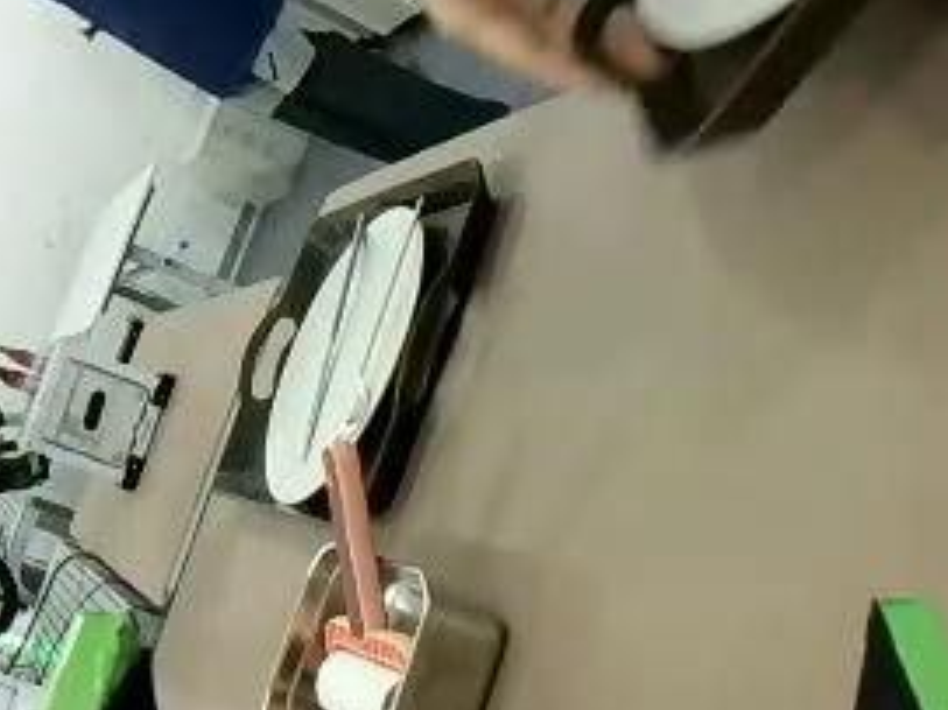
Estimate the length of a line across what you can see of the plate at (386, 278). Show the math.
True span ≈ 25.1 cm
Opposite edges: (286, 501), (402, 209)
Span in pixels = sqrt((402 - 286)^2 + (501 - 209)^2) = 314 px
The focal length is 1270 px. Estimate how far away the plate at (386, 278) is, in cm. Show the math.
Depth = focal length * true span / span in pixels = 1270 * 25.1 / 314 = 101.5 cm
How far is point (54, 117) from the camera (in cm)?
500.4
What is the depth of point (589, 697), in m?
0.577
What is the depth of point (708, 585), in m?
0.538
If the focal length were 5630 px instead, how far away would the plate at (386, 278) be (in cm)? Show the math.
Depth = focal length * true span / span in pixels = 5630 * 25.1 / 314 = 450.0 cm
